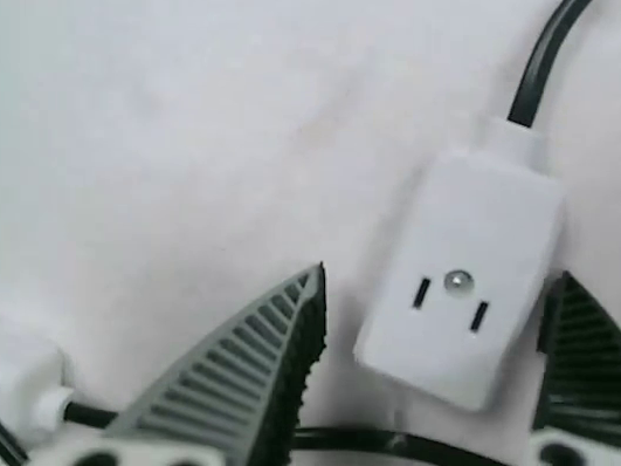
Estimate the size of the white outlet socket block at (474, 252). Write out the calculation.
True size ≈ 5.7 cm
Opposite edges: (417, 387), (527, 129)
Apparent size = √((527 - 417)² + (387 - 129)²) = 280 px
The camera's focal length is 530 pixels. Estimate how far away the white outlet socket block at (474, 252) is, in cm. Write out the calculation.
Distance from the camera = focal length × true size / apparent size = 530 × 5.7 / 280 = 10.8 cm
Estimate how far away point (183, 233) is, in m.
0.136
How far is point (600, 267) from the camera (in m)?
0.115
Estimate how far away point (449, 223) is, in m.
0.106
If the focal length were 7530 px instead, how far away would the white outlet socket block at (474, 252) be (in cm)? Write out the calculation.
Distance from the camera = focal length × true size / apparent size = 7530 × 5.7 / 280 = 153.3 cm
